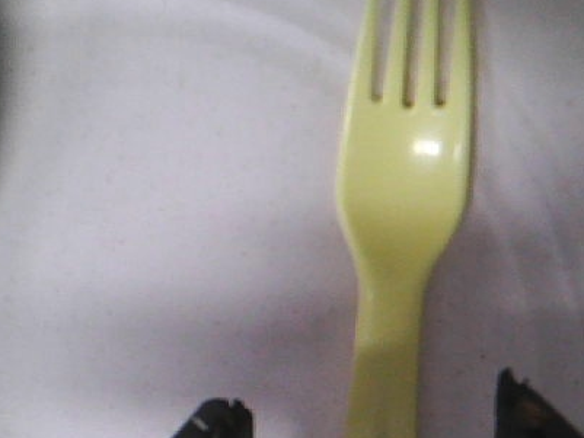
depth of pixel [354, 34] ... 14 cm
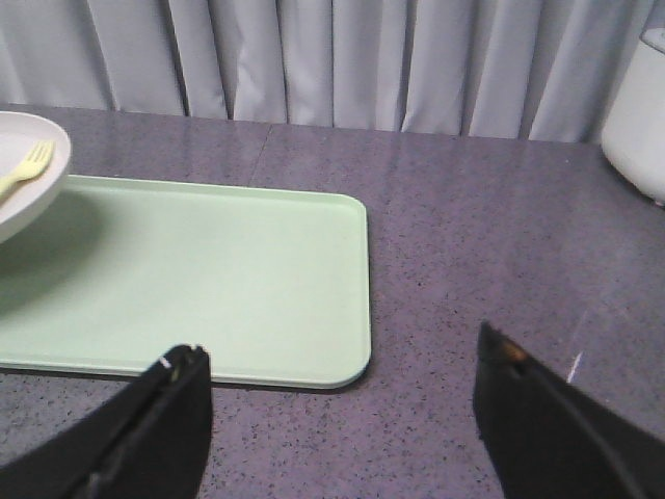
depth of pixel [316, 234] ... 52 cm
